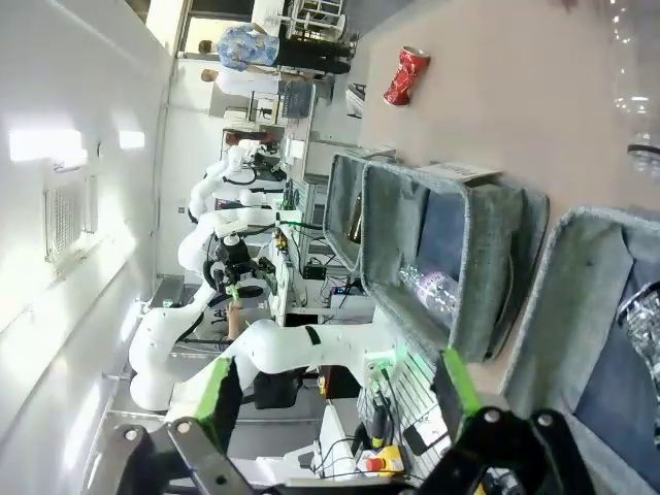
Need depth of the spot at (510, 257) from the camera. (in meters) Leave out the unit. 0.357
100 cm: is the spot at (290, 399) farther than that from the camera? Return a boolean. true
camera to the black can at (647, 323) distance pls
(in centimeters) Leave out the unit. 18.8
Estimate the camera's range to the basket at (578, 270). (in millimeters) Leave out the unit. 276
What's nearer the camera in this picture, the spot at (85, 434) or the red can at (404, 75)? red can at (404, 75)
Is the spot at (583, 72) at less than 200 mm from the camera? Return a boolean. false
